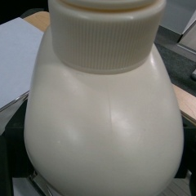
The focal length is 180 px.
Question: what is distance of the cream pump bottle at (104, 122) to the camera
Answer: 6.1 centimetres.

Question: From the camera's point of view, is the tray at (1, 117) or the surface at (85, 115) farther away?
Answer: The tray at (1, 117).

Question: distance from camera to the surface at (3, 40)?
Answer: 34.9 centimetres.

